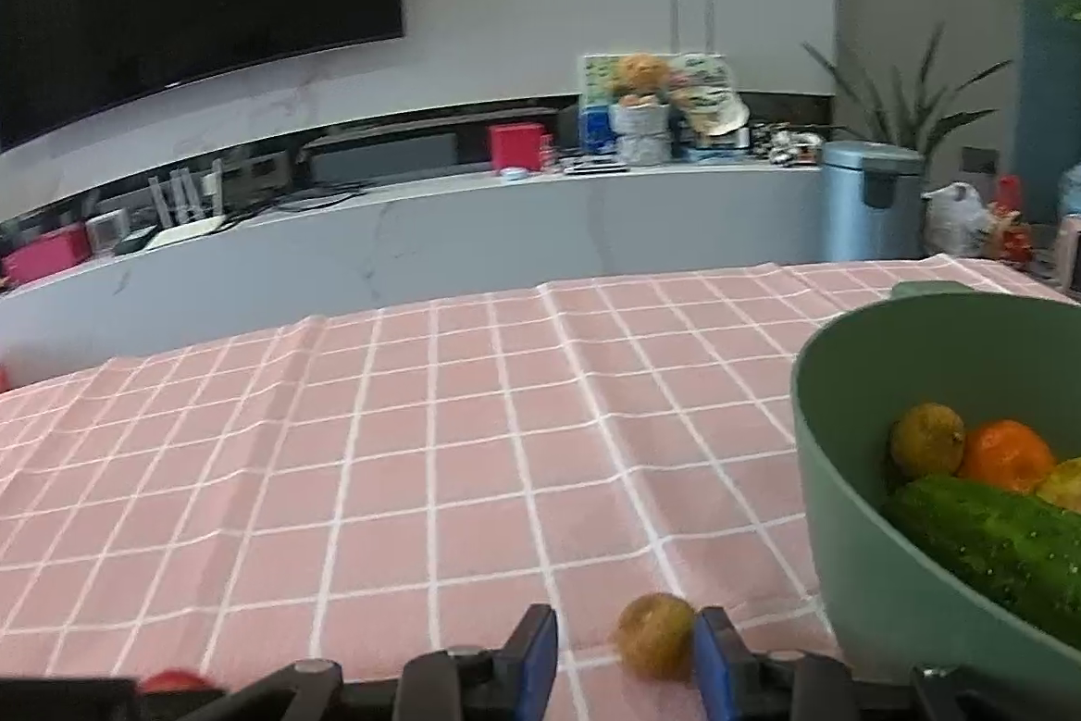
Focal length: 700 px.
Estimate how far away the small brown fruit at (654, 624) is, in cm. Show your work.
Actual size ≈ 2.3 cm
Edges: (649, 680), (657, 592)
Size in pixels = √((657 − 649)² + (680 − 592)²) = 88 px
Distance from the camera = focal length × actual size / size in pixels = 700 × 2.3 / 88 = 18.3 cm
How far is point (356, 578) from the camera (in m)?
0.223
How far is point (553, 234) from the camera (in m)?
1.549
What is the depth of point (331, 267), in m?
1.451
